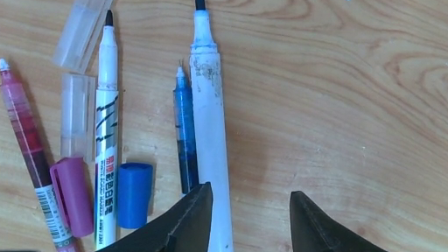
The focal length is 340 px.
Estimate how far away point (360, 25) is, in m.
0.17
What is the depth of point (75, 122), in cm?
16.2
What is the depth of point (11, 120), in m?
0.16
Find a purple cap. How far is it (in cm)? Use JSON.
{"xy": [67, 171], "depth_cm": 16.6}
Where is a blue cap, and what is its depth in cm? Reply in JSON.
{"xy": [136, 175], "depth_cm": 16.6}
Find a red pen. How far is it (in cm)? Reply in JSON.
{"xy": [17, 105], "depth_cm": 16.0}
